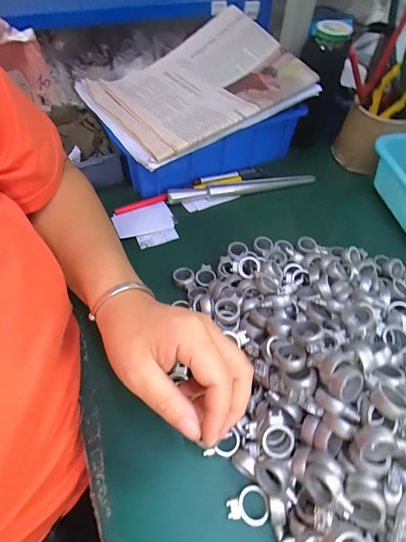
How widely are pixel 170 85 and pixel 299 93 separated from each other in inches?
7.62

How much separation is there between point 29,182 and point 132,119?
0.739ft

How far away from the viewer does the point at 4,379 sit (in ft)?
0.632

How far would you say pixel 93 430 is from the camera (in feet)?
0.920

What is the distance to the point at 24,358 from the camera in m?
0.205

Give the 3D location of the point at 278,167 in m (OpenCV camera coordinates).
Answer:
(0.135, -0.184, 0.550)

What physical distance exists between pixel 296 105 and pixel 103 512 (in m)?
0.537

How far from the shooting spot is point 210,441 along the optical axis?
0.189m

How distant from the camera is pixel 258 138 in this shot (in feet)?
1.529

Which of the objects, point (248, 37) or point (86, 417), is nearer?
point (86, 417)

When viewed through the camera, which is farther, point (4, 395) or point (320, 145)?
point (320, 145)

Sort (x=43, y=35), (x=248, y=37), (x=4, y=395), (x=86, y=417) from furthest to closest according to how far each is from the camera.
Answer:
1. (x=43, y=35)
2. (x=248, y=37)
3. (x=86, y=417)
4. (x=4, y=395)

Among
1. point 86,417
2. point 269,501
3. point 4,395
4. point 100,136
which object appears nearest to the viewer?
point 4,395

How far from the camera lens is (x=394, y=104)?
0.442 m

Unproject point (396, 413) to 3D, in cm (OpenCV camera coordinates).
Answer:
(13.8, 10.1, 21.9)

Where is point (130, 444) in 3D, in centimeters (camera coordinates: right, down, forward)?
(-6.5, 15.8, 27.9)

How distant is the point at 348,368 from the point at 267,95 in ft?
1.278

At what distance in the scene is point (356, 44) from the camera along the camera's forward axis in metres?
0.553

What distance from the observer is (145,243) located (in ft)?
1.358

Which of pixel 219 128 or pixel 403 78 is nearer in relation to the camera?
pixel 219 128

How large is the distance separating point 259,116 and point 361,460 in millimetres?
403

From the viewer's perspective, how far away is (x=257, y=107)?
0.426 metres

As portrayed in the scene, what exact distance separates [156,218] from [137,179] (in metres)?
0.067
